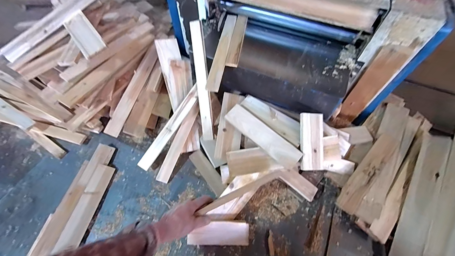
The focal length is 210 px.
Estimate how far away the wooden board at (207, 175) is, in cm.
74.8
